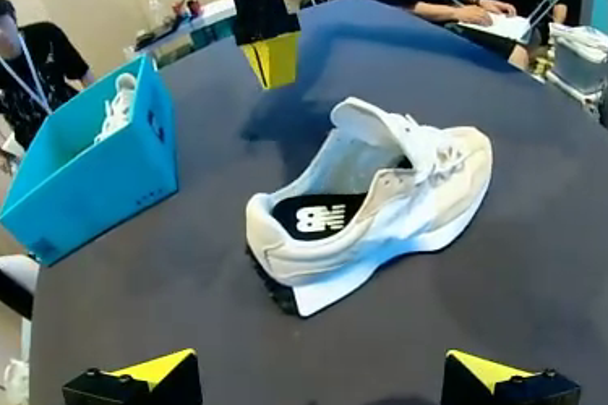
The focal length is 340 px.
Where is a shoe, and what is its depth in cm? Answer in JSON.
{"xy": [389, 187], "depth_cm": 27.3}
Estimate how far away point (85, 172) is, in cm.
39.9
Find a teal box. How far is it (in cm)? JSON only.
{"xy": [77, 187], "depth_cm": 40.7}
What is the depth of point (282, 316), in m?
0.34
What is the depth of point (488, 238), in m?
0.34
